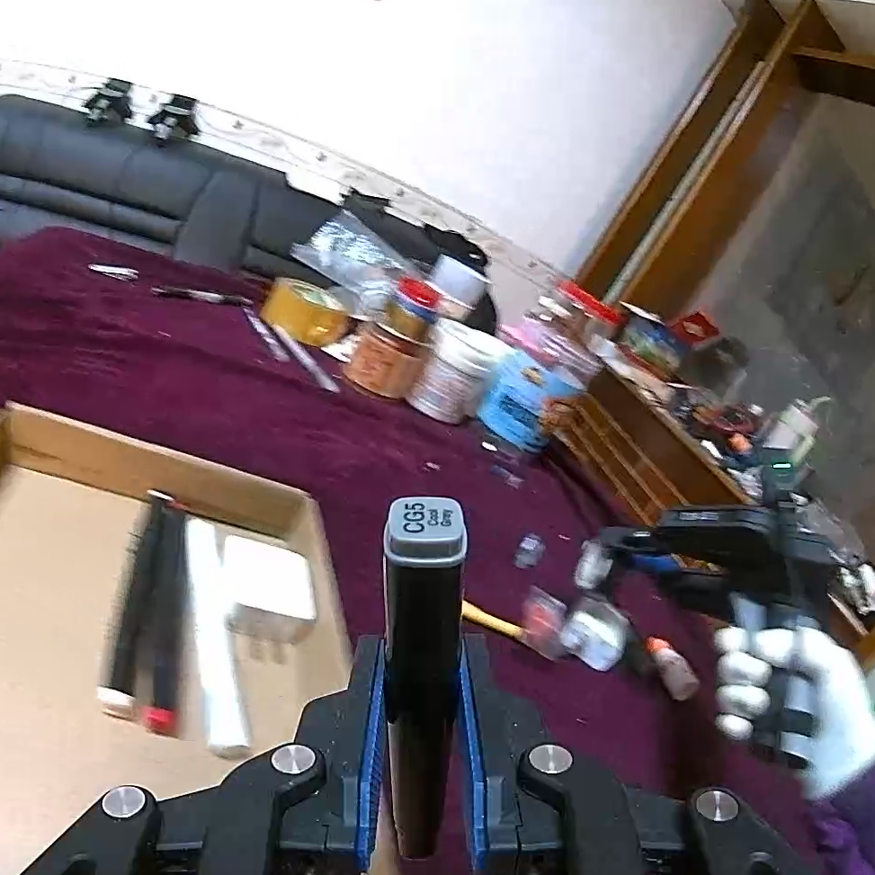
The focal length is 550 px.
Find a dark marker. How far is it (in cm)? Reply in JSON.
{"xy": [423, 625], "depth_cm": 9.4}
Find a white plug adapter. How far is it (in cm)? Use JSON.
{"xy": [268, 580], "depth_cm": 28.1}
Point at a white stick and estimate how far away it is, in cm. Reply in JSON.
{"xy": [209, 625], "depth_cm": 24.9}
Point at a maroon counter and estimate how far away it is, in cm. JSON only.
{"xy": [52, 337], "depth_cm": 37.1}
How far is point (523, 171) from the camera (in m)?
1.61
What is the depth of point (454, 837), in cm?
23.7
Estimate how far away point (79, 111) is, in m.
0.99
